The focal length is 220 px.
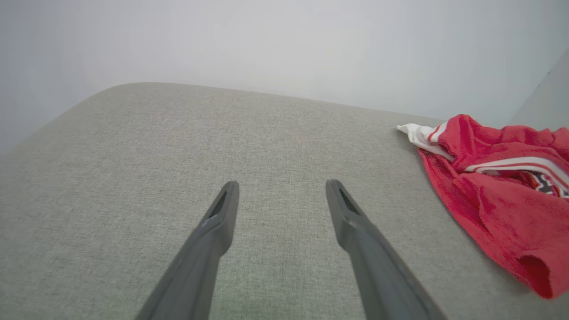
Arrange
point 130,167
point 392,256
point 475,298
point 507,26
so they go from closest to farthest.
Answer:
1. point 392,256
2. point 475,298
3. point 130,167
4. point 507,26

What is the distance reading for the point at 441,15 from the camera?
0.45 meters

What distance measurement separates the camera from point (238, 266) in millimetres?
162

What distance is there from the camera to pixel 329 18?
45.6cm

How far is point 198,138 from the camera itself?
0.27 metres

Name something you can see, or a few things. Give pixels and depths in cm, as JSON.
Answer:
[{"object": "garment", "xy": [498, 200], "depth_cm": 20.4}]

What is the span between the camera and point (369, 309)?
62 mm

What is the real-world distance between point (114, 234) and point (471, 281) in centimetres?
28.9

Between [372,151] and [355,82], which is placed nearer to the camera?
[372,151]

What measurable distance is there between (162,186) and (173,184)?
10 millimetres

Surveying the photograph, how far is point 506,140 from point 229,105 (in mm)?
373

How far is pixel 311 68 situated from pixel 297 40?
0.07 metres

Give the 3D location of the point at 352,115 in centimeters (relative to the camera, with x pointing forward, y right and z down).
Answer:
(37.4, 11.9, -6.6)

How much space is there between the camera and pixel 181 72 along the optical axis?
0.53m

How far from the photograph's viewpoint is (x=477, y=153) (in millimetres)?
262

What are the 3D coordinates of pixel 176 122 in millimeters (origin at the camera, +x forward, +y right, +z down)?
(296, -145, -43)

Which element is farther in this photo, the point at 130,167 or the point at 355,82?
the point at 355,82

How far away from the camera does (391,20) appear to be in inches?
17.97
